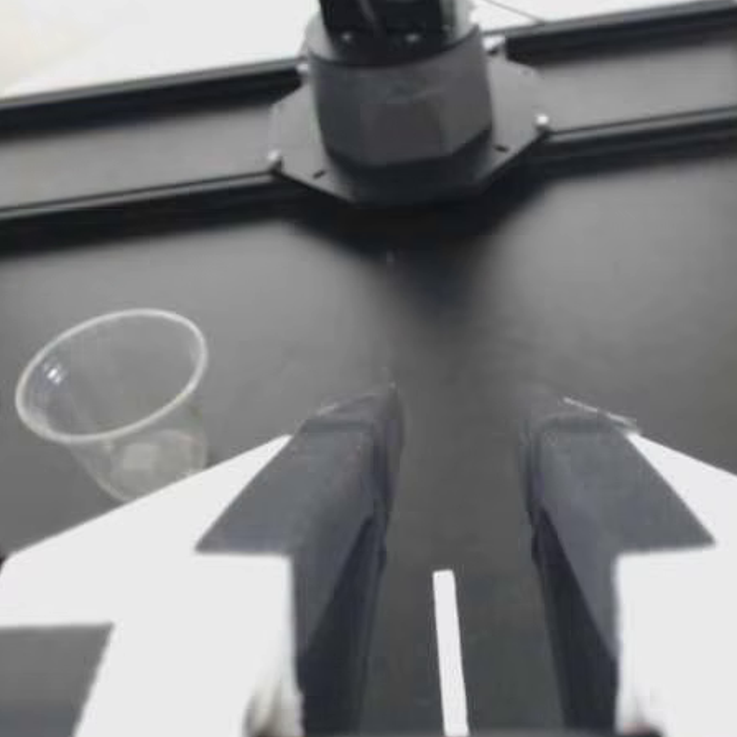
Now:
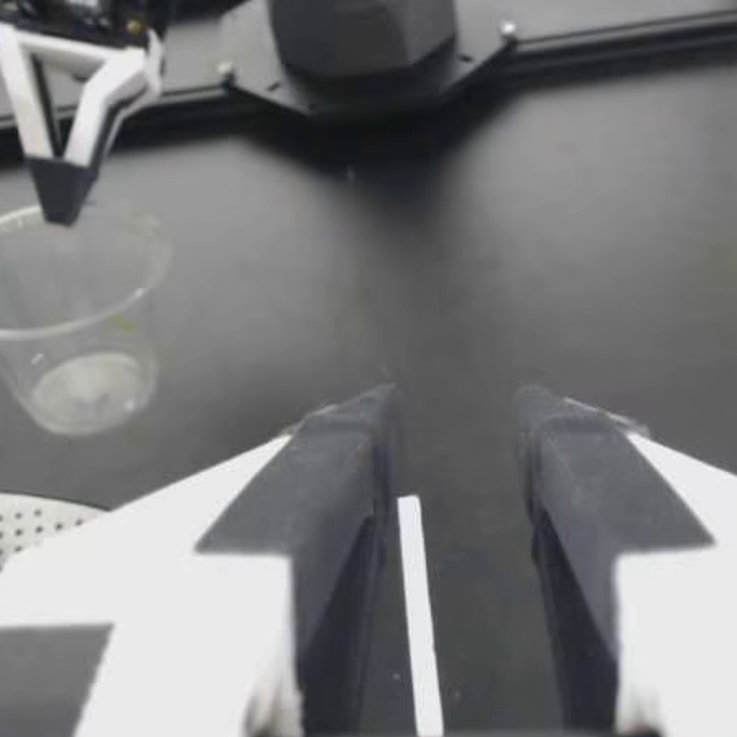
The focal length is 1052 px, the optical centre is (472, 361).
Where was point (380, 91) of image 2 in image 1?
[420, 179]
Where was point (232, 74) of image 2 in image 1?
[280, 162]
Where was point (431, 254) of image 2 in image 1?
[467, 334]
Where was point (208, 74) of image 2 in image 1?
[257, 161]
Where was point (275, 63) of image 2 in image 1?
[320, 152]
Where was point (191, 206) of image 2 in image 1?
[239, 286]
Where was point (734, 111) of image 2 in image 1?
out of view
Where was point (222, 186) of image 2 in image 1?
[269, 268]
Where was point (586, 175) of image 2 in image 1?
[616, 260]
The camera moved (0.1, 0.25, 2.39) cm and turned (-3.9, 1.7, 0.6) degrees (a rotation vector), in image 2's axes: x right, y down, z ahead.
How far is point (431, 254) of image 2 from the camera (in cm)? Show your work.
Same point in image 1: (467, 334)
Lens distortion: small
Corrected for the turn = (467, 334) rotated by (3.9, -1.7, -0.6) degrees = (435, 262)
Shift in y = 262 - 254 = 8 px, too small to triangulate
Depth ≈ 58.9 cm
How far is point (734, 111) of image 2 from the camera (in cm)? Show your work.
Same point in image 1: out of view, so can't triangulate
Depth ≈ 65.6 cm
